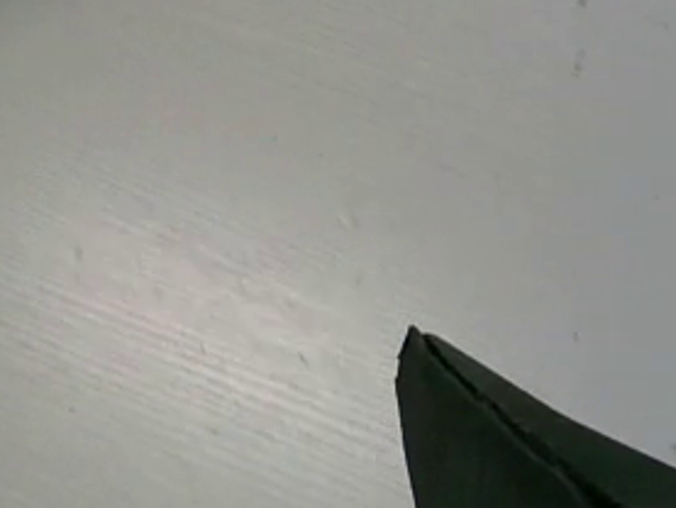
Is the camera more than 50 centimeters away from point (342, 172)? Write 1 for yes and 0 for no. 0
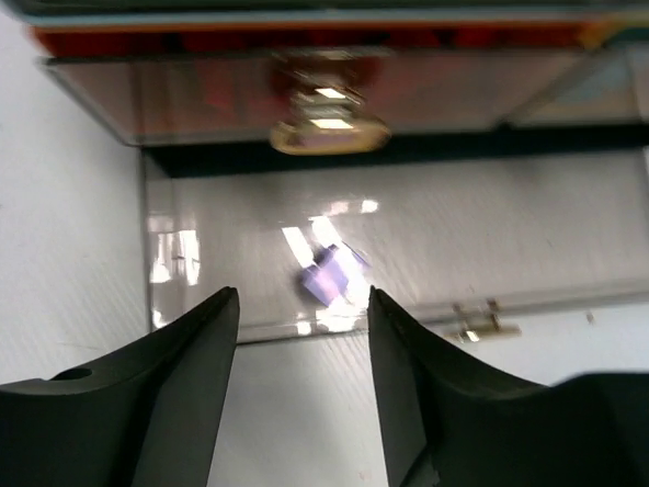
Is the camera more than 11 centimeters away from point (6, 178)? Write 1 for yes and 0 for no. 1
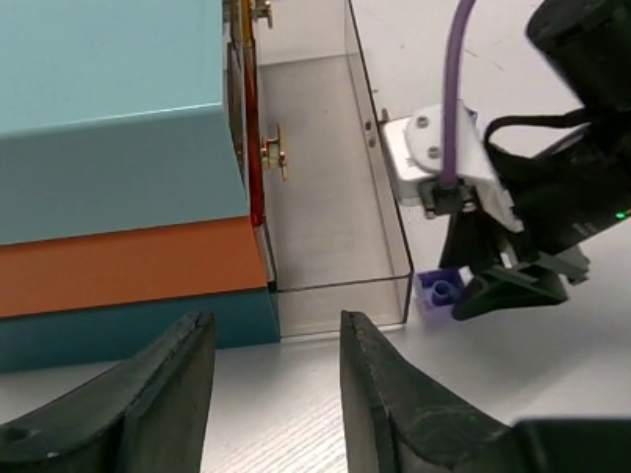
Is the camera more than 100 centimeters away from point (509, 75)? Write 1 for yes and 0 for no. 0
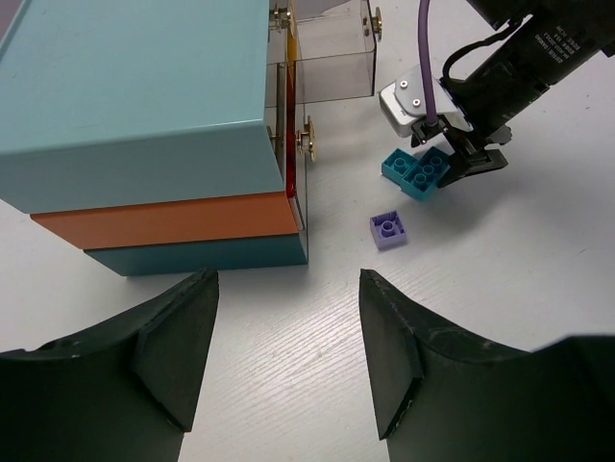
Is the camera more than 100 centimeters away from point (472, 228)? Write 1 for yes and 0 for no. 0
